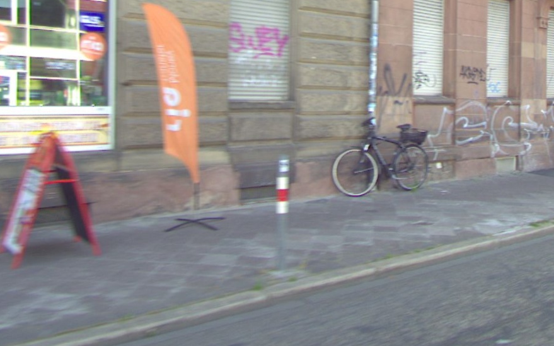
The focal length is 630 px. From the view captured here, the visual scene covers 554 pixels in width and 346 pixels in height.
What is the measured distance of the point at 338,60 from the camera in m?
9.05

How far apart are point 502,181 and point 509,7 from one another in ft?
12.2

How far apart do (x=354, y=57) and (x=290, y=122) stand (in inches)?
57.6

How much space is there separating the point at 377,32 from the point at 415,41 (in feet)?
4.14

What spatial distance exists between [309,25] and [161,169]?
9.43ft

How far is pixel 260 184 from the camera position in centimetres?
848

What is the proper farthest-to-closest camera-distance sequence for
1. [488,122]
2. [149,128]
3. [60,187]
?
[488,122]
[149,128]
[60,187]

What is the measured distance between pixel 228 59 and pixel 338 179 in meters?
2.35

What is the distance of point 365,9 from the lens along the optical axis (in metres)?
9.27

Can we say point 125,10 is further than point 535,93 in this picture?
No

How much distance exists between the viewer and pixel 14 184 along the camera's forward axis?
6306 millimetres

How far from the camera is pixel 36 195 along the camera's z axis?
668cm

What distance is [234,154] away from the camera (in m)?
8.16

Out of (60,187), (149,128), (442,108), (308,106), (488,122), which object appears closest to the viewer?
(60,187)

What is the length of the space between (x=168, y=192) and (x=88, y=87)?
4.88 feet

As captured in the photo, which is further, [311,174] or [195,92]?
[311,174]

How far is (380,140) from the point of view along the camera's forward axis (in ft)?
31.3

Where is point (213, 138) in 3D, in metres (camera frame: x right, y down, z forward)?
(-0.78, -0.43, 7.94)

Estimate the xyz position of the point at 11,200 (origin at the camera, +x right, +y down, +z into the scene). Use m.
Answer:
(-2.51, 0.23, 6.21)

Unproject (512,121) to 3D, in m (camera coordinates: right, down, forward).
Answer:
(4.66, -0.95, 12.05)

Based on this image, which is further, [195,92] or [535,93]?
[535,93]

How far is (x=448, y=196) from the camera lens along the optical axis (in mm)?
8981

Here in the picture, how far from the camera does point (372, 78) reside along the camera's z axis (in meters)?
9.27
